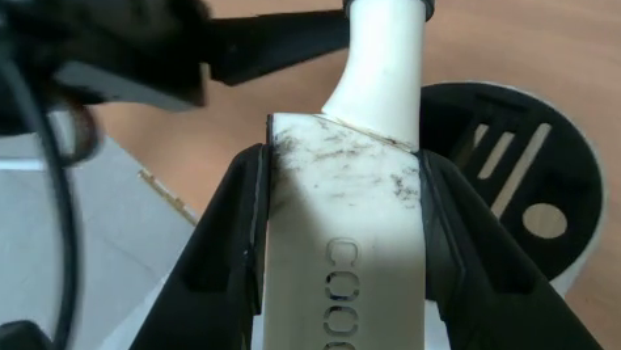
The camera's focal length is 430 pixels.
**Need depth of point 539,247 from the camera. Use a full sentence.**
Point 539,247 is at a depth of 20.6 centimeters.

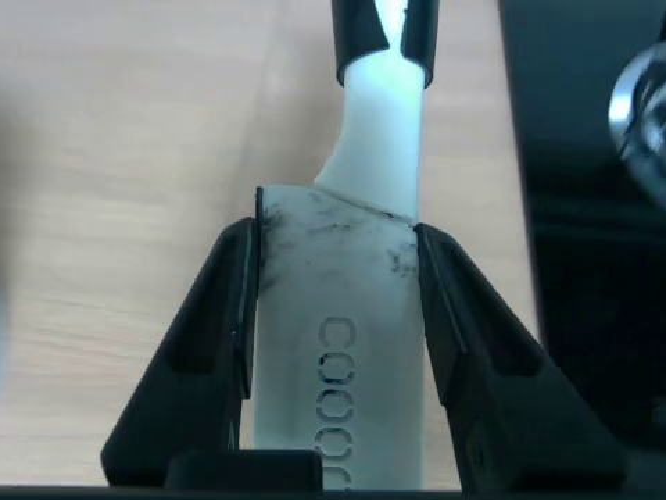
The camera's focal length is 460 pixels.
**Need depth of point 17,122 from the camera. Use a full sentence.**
Point 17,122 is at a depth of 33.6 centimeters.

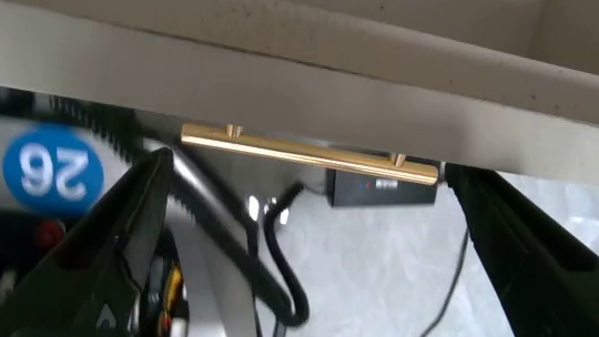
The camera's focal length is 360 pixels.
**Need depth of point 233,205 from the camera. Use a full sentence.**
Point 233,205 is at a depth of 45.1 centimeters.

